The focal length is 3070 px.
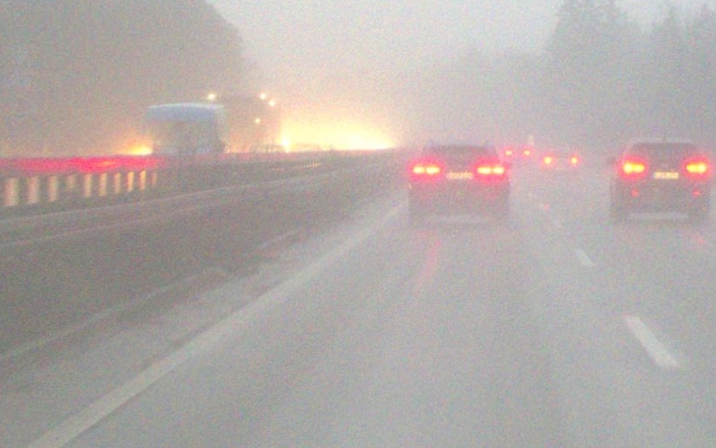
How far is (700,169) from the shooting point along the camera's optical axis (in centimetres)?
5921

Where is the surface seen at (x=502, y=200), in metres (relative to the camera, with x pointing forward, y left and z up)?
(55.72, -2.63, 0.41)

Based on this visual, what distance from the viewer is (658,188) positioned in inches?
2331

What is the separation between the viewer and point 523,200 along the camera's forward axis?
182ft

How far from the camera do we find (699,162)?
2328 inches

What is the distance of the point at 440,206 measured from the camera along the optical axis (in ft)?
183

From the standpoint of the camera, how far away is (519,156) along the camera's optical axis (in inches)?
2186

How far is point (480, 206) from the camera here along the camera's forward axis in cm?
5549

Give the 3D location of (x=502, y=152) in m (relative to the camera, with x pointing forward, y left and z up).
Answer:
(55.36, -2.61, 1.29)

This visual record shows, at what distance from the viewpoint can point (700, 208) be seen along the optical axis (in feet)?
196

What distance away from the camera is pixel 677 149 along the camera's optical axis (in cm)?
5925

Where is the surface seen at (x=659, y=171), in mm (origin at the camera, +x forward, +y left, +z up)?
(59359, -5824, 1001)

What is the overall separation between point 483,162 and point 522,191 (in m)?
0.90

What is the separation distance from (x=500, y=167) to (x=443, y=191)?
1130 mm
